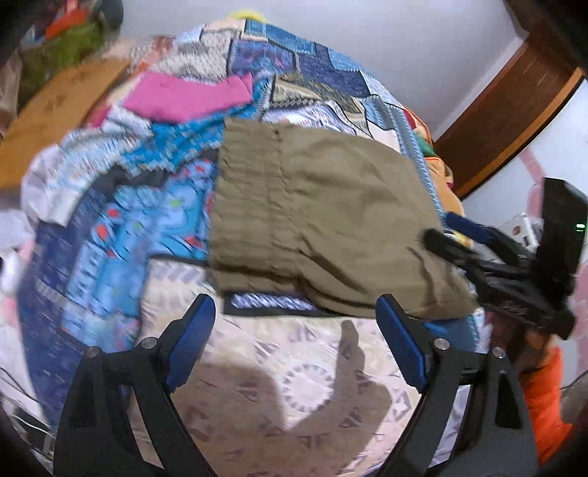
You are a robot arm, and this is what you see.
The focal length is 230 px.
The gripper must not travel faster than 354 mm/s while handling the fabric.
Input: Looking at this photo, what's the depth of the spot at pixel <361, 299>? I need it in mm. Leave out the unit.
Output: 142
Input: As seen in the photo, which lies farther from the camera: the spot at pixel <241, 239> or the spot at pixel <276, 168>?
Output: spot at pixel <276, 168>
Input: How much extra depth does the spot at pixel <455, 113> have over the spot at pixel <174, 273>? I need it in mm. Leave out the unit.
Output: 1529
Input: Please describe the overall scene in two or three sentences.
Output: A khaki piece of fabric lies on a bed covered with a multicoloured patchwork spread. Black gripper jaws with blue inner surfaces extend from the lower edge, and another black gripping device is visible on the right. A brown door and a pale wall appear in the background.
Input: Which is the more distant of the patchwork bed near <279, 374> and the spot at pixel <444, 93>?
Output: spot at pixel <444, 93>
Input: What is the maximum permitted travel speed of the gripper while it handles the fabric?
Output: The maximum permitted travel speed is 354 mm/s.
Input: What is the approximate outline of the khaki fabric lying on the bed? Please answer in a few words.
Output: An irregular, rounded trapezoid.
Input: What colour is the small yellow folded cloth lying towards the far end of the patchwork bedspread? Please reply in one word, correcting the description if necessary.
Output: Pink.
